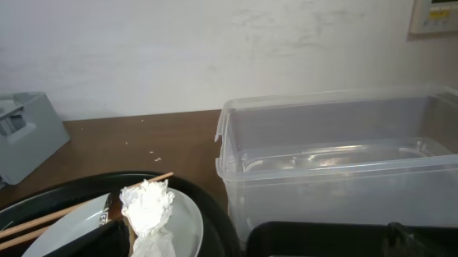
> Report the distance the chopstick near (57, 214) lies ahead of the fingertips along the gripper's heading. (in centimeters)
19.0 cm.
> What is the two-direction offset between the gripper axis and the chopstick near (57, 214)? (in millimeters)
Left: 250 mm, then down: 158 mm.
